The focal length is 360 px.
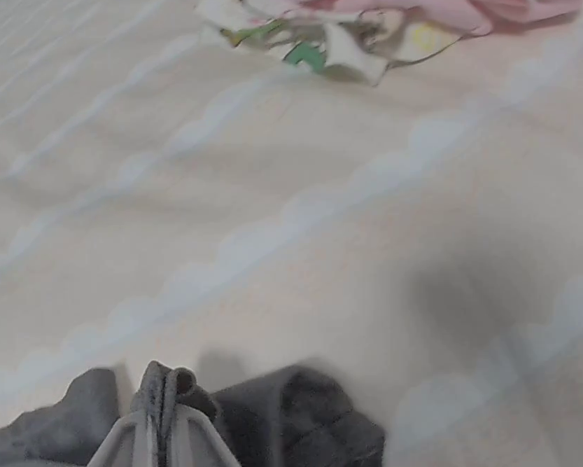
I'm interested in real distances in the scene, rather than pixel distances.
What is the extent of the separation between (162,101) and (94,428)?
168mm

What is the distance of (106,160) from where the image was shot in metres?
0.179

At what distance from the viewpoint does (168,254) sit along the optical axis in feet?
0.474

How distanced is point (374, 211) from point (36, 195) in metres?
0.187

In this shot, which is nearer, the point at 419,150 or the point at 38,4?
the point at 419,150

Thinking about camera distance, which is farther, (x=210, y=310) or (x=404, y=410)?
(x=210, y=310)

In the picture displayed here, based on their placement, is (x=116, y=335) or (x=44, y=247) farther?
(x=44, y=247)

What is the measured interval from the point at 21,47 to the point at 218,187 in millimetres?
354

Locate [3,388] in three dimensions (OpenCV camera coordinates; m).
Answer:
(-0.132, 0.079, 0.128)

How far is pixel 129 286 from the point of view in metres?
0.142

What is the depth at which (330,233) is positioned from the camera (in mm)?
136

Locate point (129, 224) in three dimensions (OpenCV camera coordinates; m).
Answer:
(-0.073, -0.004, 0.155)

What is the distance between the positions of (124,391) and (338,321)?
83 mm

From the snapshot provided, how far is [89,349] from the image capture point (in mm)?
132

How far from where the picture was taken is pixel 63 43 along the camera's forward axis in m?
0.265

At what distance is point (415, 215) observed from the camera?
133mm

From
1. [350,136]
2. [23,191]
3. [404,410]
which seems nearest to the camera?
[404,410]

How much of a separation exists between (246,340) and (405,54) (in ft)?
0.448

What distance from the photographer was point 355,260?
13.0 centimetres

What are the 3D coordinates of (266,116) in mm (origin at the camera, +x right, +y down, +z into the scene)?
(-10, -54, 166)

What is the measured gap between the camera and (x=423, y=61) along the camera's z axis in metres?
0.161

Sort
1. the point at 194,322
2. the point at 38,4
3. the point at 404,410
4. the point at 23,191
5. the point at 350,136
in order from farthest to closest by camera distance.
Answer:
the point at 38,4, the point at 23,191, the point at 350,136, the point at 194,322, the point at 404,410

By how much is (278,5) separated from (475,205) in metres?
0.125
